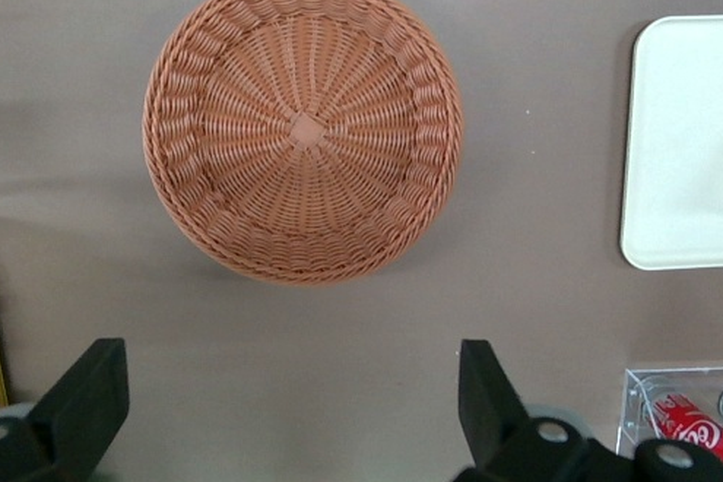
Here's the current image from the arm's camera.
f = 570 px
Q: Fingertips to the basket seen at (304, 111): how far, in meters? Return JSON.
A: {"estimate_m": 0.408}
